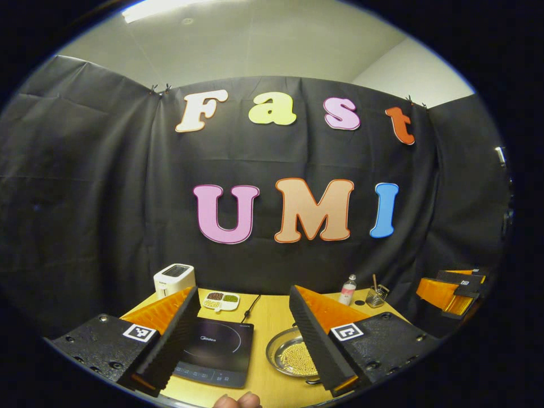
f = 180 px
nearer the camera? point [108, 187] or point [377, 161]
Use a full sentence.
Between point [108, 187] and point [377, 161], the one more in the foreground is point [108, 187].

Guess how far point [217, 129] is from the lens. Roughly is fine. Use a full sentence.
Point [217, 129] appears at a camera distance of 75 cm.

How far would I have to move to get from point [217, 129] to point [108, 187] in a straight line? Roughly is fine. Use a full sentence.
The Euclidean distance from point [217, 129] to point [108, 187] measures 60 cm.

Guess how far point [267, 246] is from the lens. Roughly is fine. Use a full sentence.
The depth at point [267, 246] is 76 cm.

What is the distance between point [377, 161] and point [329, 294], measured point to point? Roughly is fine. Use a full sentence.
Measured point to point, point [377, 161] and point [329, 294] are 76 cm apart.

Say the depth of point [329, 294]. Roughly is fine. Use a full sentence.
Point [329, 294] is at a depth of 78 cm.

Quick one: depth of point [187, 241]? Roughly is fine. Use a full sentence.
The depth of point [187, 241] is 76 cm.

What's the depth of point [287, 341] in this frame? Roughly is fine. Use a full sentence.
In camera coordinates, point [287, 341] has a depth of 39 cm.

